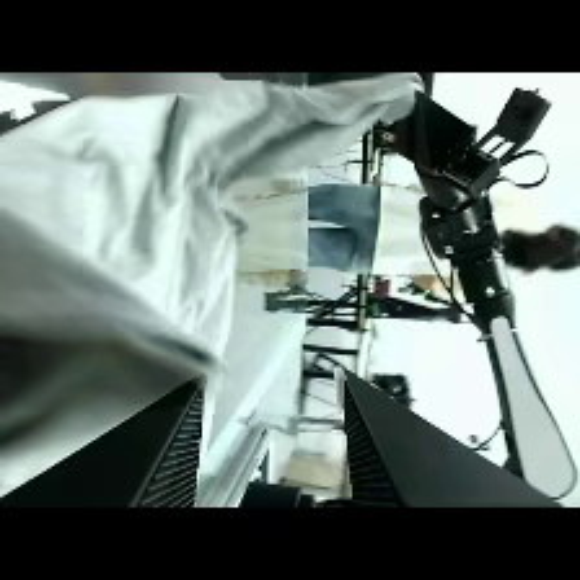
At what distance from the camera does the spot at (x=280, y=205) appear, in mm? About 982 millimeters.
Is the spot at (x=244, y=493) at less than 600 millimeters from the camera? no
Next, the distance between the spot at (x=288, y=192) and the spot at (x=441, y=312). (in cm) Roughly 167.0 centimeters.
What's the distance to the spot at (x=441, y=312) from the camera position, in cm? 254.2 centimeters.
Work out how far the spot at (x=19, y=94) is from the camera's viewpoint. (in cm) The depth is 32.8 centimeters.
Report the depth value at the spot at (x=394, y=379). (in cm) Its depth is about 331.1 centimeters.
